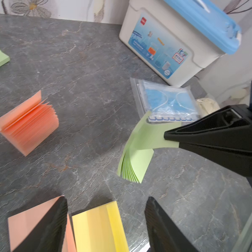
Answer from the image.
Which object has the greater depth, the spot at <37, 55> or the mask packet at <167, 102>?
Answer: The farther one is the mask packet at <167, 102>.
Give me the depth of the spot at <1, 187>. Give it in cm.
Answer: 18.2 cm from the camera.
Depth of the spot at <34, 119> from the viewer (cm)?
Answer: That's 20.6 cm.
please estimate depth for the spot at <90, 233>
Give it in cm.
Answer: I'd estimate 20.9 cm.
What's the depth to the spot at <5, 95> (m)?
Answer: Close to 0.236 m.
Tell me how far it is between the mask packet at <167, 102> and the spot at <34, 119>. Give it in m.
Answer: I'd say 0.355 m.
